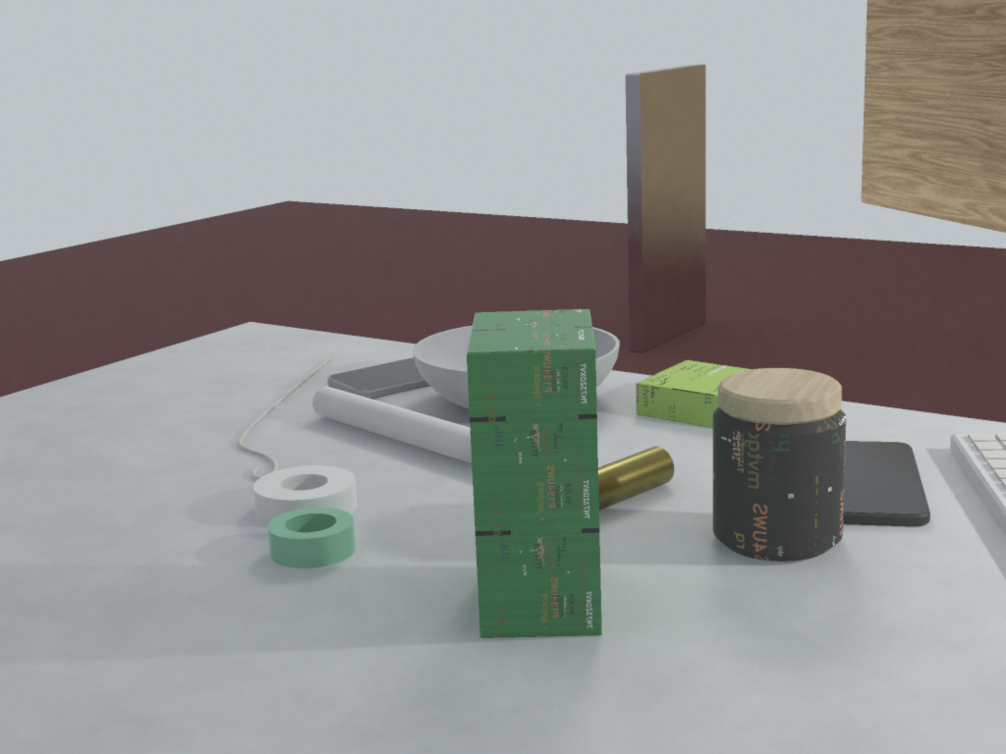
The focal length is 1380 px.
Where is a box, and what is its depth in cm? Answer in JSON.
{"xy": [535, 472], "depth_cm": 70.8}
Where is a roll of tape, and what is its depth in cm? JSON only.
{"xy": [304, 490], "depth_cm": 91.2}
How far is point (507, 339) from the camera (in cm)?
71.6
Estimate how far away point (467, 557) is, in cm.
84.2
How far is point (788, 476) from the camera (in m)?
0.796
